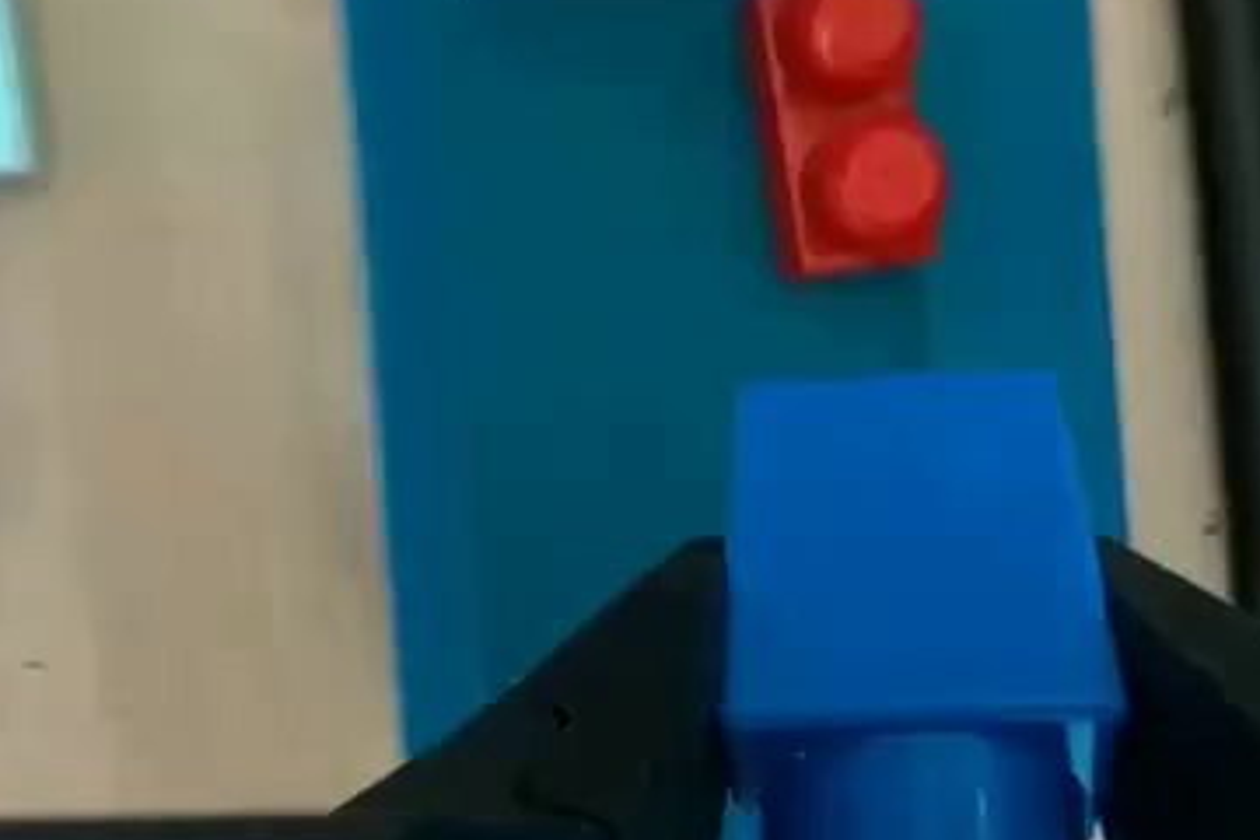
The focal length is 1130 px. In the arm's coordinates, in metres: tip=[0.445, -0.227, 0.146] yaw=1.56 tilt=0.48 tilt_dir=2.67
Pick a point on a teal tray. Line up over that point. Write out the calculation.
Teal tray: pixel (502, 278)
Spot straight below the gripper: (893, 580)
Gap right in the picture ≈ -0.041 m
Gap up in the picture ≈ 0.050 m
Picture right, in the arm's axes = (cos(yaw), sin(yaw)) = (cos(1.56), sin(1.56)) = (0.011, 1.000)
Picture up, in the arm's axes = (-sin(yaw), cos(yaw)) = (-1.000, 0.011)
Move = gap right × picture right + gap up × picture up = -0.041 × (0.011, 1.000) + 0.050 × (-1.000, 0.011) = (-0.050, -0.040) m
New position = tip + move = (0.445, -0.227) + (-0.050, -0.040) = (0.395, -0.267) m
Distance to move = √((-0.050)² + (-0.040)²) = 0.064 m
Lined up before moving (within 0.02 m)? 0.064 ≥ 0.02, so no
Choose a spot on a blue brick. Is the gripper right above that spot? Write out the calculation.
Blue brick: pixel (918, 575)
Spot straight below the gripper: (893, 580)
Gap right in the picture ≈ -0.004 m
Gap up in the picture ≈ 0.002 m
Picture right, in the arm's axes = (cos(yaw), sin(yaw)) = (cos(1.56), sin(1.56)) = (0.011, 1.000)
Picture up, in the arm's axes = (-sin(yaw), cos(yaw)) = (-1.000, 0.011)
Move = gap right × picture right + gap up × picture up = -0.004 × (0.011, 1.000) + 0.002 × (-1.000, 0.011) = (-0.002, -0.004) m
New position = tip + move = (0.445, -0.227) + (-0.002, -0.004) = (0.443, -0.231) m
Distance to move = √((-0.002)² + (-0.004)²) = 0.004 m
Lined up (within 0.02 m)? 0.004 < 0.02, so yes
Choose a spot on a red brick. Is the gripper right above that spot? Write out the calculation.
Red brick: pixel (848, 113)
Spot straight below the gripper: (893, 580)
Gap right in the picture ≈ 0.027 m, ignoring height (the point only appears left of the landing spot because of the viewpoint)
Gap up in the picture ≈ 0.081 m
Picture right, in the arm's axes = (cos(yaw), sin(yaw)) = (cos(1.56), sin(1.56)) = (0.011, 1.000)
Picture up, in the arm's axes = (-sin(yaw), cos(yaw)) = (-1.000, 0.011)
Move = gap right × picture right + gap up × picture up = 0.027 × (0.011, 1.000) + 0.081 × (-1.000, 0.011) = (-0.081, 0.028) m
New position = tip + move = (0.445, -0.227) + (-0.081, 0.028) = (0.364, -0.199) m
Distance to move = √((-0.081)² + 0.028²) = 0.086 m
Lined up (within 0.02 m)? 0.086 ≥ 0.02, so no
